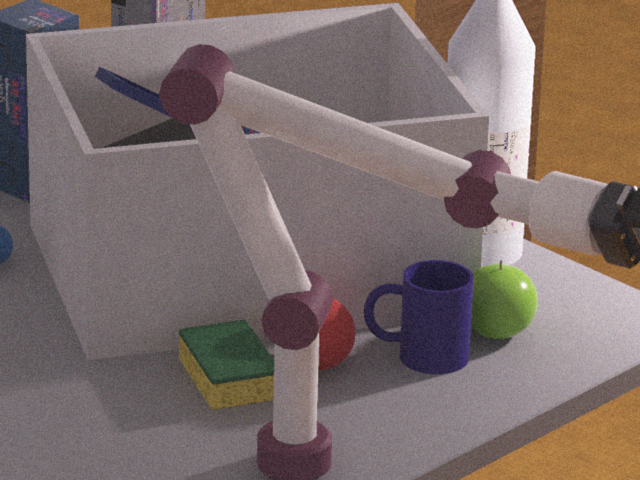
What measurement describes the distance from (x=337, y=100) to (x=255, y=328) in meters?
0.349

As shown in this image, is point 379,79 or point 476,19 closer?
point 476,19

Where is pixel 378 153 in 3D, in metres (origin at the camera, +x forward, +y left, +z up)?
(2.518, -0.051, 0.076)

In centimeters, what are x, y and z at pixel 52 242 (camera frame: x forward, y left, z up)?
(292.1, 27.2, -0.3)

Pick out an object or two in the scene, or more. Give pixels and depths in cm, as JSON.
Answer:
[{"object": "mug", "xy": [430, 316], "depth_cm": 275.3}]

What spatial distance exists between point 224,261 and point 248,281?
0.114 ft

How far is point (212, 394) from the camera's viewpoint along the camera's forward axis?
2700 mm

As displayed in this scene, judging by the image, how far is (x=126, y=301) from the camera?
9.098ft

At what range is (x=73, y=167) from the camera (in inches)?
108.59

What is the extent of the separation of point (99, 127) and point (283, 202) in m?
0.316

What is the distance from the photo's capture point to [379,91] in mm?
3079

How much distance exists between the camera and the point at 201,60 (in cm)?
245.6

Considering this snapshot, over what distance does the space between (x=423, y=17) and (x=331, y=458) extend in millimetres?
1803

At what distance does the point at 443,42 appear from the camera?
4329 millimetres

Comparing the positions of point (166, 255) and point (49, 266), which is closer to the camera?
point (166, 255)

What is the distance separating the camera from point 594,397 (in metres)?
2.777

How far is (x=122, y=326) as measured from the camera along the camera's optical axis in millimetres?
2784

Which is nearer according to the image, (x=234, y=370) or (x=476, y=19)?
(x=234, y=370)
